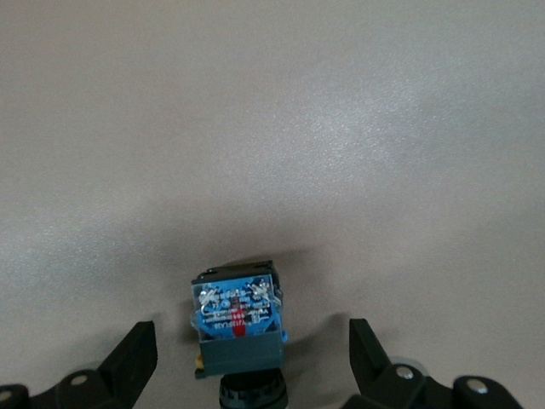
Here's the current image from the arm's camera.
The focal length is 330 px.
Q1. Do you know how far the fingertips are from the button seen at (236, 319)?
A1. 4.4 centimeters.

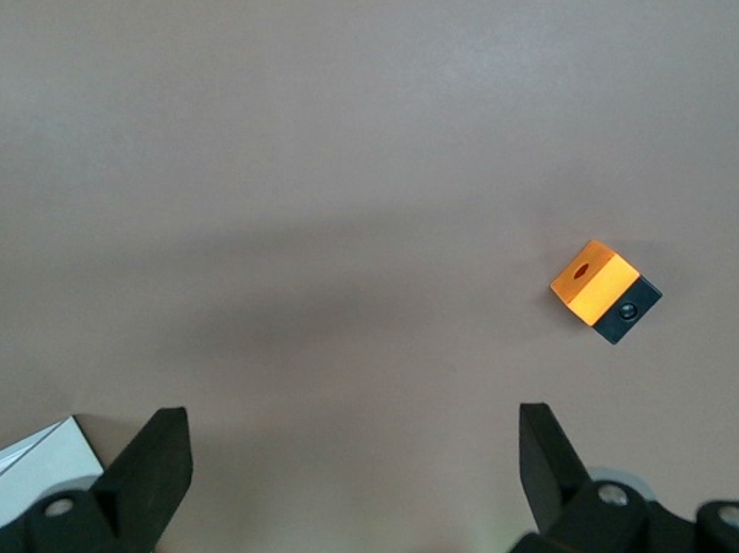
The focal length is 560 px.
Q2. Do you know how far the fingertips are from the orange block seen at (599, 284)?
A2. 44.5 centimeters.

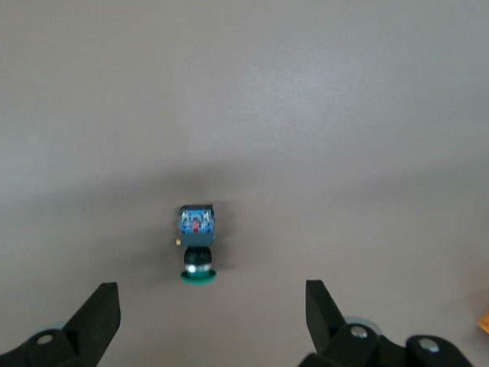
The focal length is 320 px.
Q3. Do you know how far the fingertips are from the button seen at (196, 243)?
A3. 14.6 centimeters.

